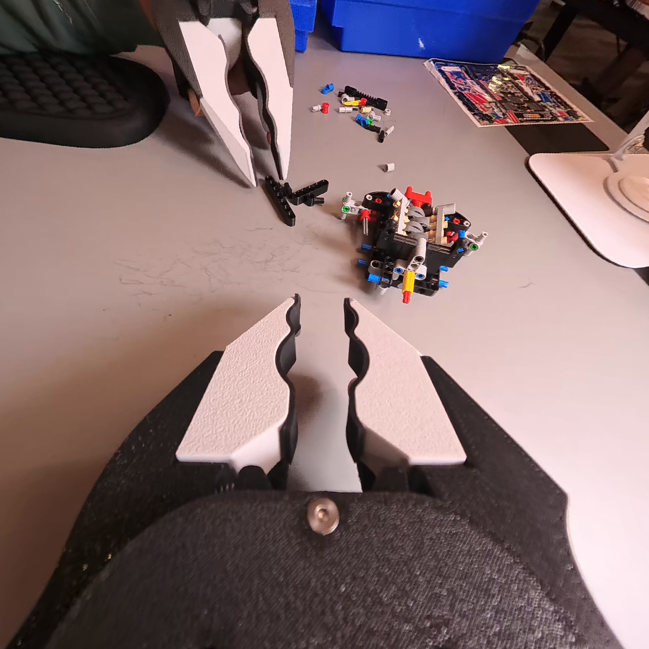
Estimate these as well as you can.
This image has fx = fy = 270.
What is the depth value of the spot at [265, 47]?
1) 3.0 centimetres
2) 5.7 centimetres
3) 19.8 centimetres
4) 10.6 centimetres
3)
Let me know the depth of the spot at [35, 123].
1) 45.1 centimetres
2) 22.3 centimetres
2)
how far apart the spot at [542, 227] and the spot at [265, 47]
1) 28.5 centimetres
2) 7.7 centimetres
3) 14.8 centimetres
4) 4.0 centimetres
1)
What's the camera depth reading for the spot at [518, 219]?
1) 17.0 centimetres
2) 10.8 centimetres
3) 6.9 centimetres
4) 26.8 centimetres
4)
Work out whether the spot at [258, 77] or the spot at [542, 227] is the more distant one.
1) the spot at [542, 227]
2) the spot at [258, 77]
1)
